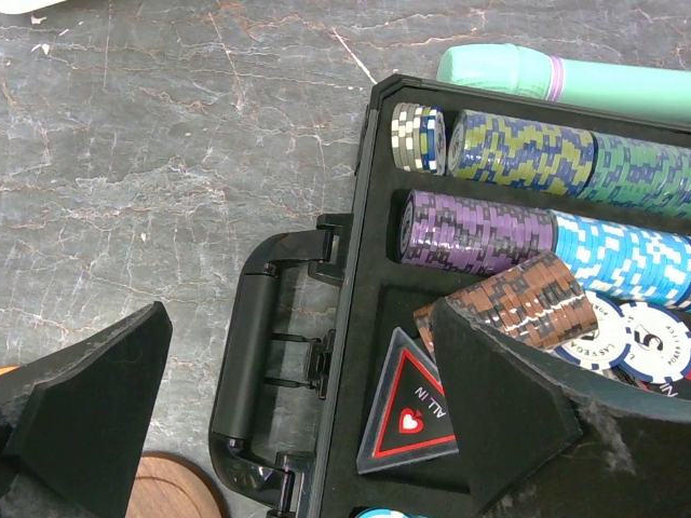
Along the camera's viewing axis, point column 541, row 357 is 10.1 centimeters out.
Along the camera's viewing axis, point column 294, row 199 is 29.7 centimeters out.
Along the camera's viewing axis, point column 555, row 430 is 8.0 centimeters out.
